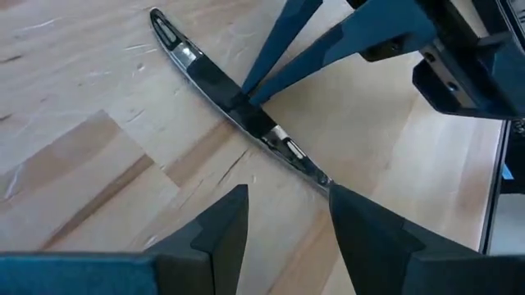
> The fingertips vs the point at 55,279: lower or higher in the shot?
Higher
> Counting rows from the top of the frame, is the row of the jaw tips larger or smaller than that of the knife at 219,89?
Larger
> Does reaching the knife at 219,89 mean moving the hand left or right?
Left
